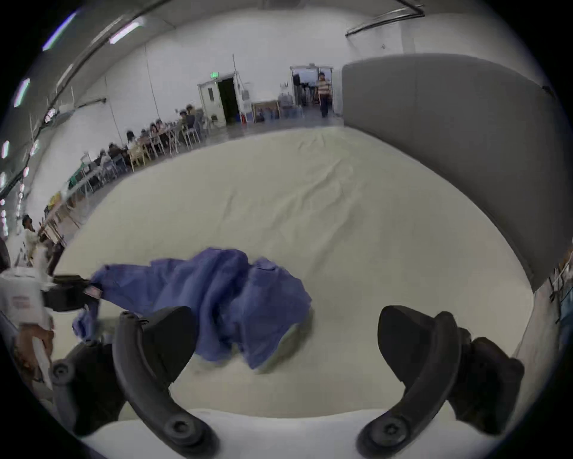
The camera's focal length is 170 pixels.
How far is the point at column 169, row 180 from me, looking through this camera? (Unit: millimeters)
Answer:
667 mm
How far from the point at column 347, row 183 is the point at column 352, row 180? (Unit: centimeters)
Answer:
3.0 cm
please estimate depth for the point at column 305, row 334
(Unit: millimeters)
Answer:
195 mm
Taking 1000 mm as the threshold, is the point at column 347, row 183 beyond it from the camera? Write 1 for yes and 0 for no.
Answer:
0
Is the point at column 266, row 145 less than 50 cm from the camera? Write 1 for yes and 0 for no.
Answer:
0
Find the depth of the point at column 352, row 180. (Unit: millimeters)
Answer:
461 mm
